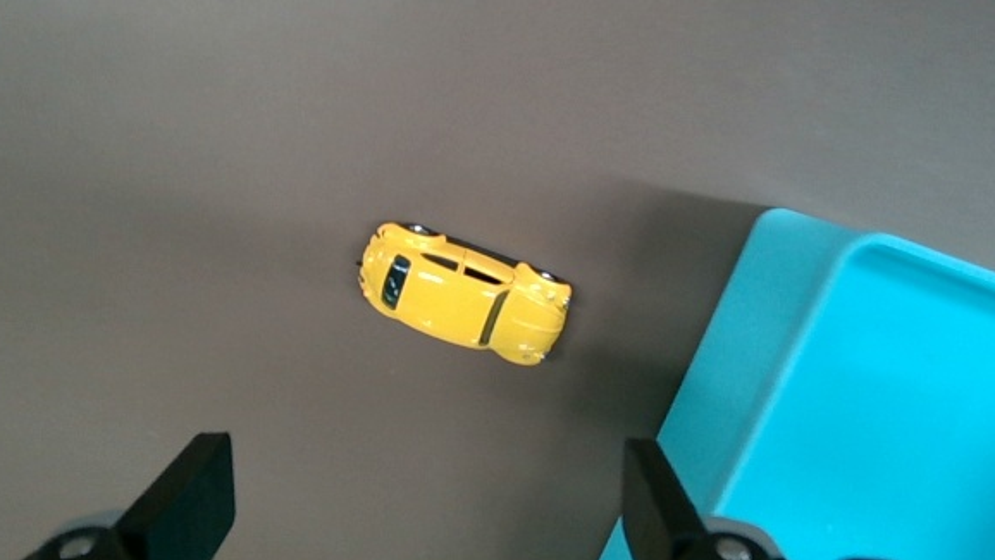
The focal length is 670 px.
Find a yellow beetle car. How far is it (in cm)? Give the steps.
Location: (463, 293)
Edge pixels: (364, 257), (561, 329)
Apparent span = sqrt((561 - 364)^2 + (329 - 257)^2) = 210 px
Actual span ≈ 10.5 cm
Distance = focal length * actual span / apparent span = 670 * 10.5 / 210 = 33.5 cm
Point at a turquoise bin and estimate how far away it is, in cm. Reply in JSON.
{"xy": [846, 417], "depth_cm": 35.4}
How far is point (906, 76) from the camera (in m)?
0.323
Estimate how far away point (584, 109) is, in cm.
33.2
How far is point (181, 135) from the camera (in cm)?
34.2
